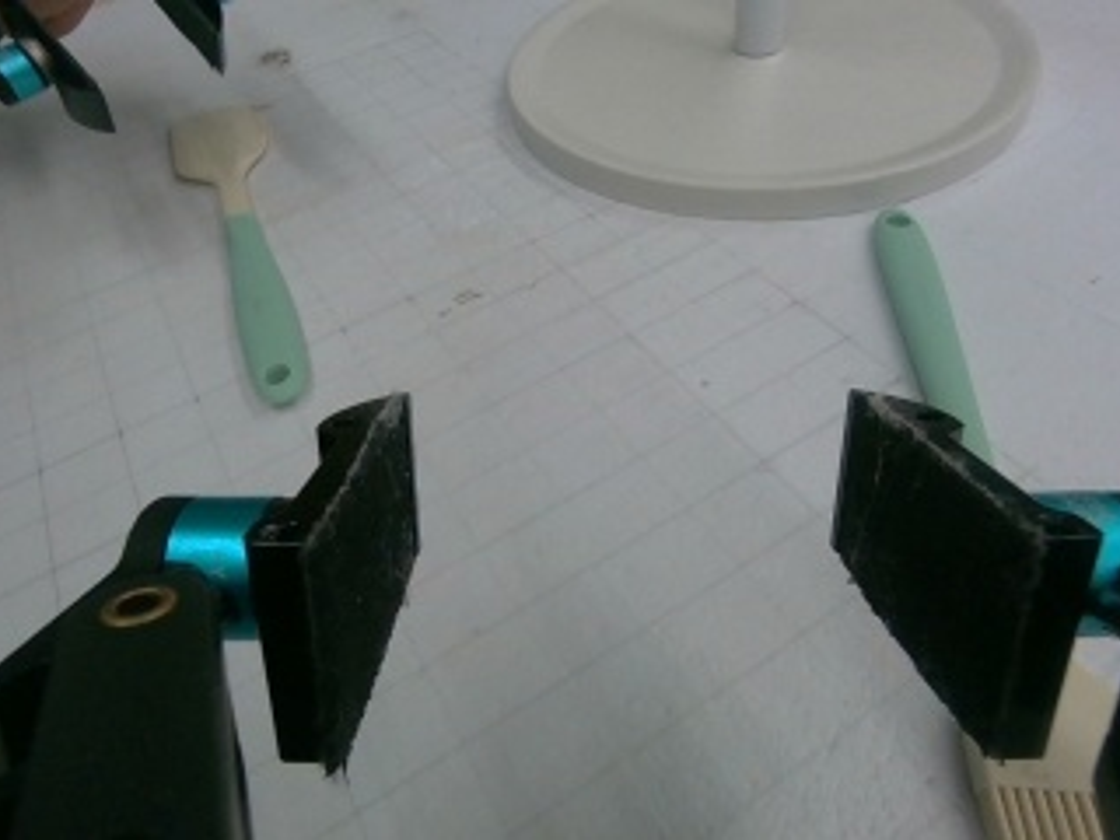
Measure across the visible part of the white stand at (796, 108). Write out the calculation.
True size ≈ 18.3 cm
Opposite edges: (512, 108), (1027, 108)
Size in pixels = 1027 - 512 = 515 px
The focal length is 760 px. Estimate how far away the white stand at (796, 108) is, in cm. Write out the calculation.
Distance from the camera = focal length · true size / size in pixels = 760 · 18.3 / 515 = 27.0 cm
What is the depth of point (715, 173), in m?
0.25
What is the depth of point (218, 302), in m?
0.26
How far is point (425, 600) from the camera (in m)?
0.17
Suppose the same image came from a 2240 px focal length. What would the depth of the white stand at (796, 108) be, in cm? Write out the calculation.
Distance from the camera = focal length · true size / size in pixels = 2240 · 18.3 / 515 = 79.6 cm
